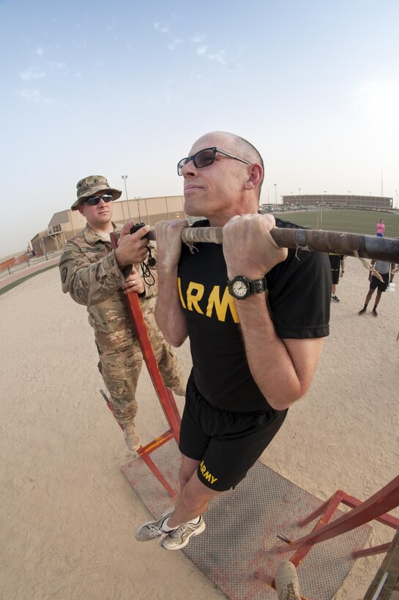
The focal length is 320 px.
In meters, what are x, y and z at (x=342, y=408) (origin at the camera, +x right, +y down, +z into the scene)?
(1.90, 1.44, 4.22)

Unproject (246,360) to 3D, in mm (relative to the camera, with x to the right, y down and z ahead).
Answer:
(231, 298, 1578)

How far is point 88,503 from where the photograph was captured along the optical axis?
323 centimetres

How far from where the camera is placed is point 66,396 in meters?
5.11

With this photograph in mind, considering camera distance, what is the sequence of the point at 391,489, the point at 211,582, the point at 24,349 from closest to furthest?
1. the point at 391,489
2. the point at 211,582
3. the point at 24,349

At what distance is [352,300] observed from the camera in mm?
7879

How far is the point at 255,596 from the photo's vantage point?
2.32 m

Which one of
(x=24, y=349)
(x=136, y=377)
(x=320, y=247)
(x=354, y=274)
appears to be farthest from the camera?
(x=354, y=274)

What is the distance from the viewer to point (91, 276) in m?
2.24

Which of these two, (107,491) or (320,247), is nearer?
(320,247)

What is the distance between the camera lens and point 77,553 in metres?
2.77

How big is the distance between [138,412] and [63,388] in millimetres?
1625

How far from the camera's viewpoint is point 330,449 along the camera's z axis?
11.8 ft

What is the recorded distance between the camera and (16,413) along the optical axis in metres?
4.83

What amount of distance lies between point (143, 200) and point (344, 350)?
30.3 meters

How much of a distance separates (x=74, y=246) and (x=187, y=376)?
3.19 metres

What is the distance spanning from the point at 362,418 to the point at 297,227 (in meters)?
3.52

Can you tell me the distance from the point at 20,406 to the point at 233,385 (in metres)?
4.64

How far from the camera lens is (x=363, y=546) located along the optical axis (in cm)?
255

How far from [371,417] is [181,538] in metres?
2.98

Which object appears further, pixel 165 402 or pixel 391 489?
pixel 165 402

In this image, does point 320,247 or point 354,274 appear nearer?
point 320,247

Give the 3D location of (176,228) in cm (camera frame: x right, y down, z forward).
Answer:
(-12, -37, 165)
